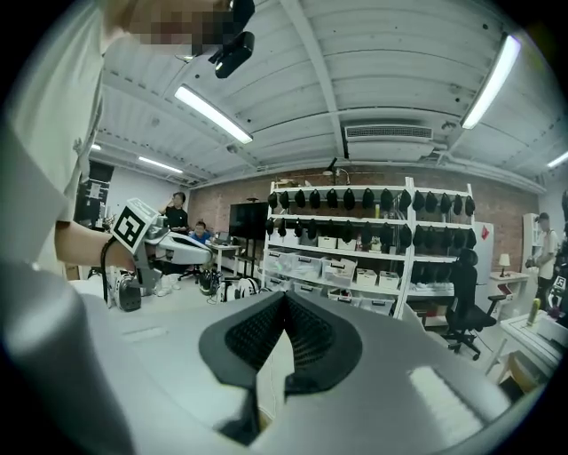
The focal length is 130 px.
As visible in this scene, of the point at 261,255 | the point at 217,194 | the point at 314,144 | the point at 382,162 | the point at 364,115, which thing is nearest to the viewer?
the point at 364,115

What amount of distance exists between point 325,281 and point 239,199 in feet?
9.22

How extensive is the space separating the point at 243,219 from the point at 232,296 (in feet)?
4.95

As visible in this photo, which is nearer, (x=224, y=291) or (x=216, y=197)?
(x=224, y=291)

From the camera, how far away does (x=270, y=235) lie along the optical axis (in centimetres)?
206.7

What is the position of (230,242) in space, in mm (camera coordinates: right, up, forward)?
(-1336, -341, 3102)

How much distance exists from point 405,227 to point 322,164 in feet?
5.63

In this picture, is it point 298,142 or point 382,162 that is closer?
point 382,162

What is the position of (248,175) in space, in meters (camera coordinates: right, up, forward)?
(-0.898, 1.287, 3.106)

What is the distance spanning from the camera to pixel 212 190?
402.8 cm

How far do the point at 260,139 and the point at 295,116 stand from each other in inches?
34.11

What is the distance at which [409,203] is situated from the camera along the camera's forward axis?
1171 millimetres

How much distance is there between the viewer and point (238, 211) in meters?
2.71

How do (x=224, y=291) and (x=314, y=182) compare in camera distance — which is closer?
(x=224, y=291)

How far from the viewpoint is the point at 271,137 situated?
2129 mm

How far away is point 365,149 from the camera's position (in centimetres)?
165.9

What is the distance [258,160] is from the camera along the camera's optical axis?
3018 mm

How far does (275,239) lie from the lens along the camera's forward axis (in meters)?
2.02

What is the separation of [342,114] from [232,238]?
3229 millimetres

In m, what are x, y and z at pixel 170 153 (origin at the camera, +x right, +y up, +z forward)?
(-2.880, 1.878, 2.501)

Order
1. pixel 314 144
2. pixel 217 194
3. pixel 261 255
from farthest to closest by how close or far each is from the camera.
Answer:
pixel 217 194, pixel 261 255, pixel 314 144

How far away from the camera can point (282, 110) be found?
58.77 inches

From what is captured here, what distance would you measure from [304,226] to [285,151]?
66.96 inches
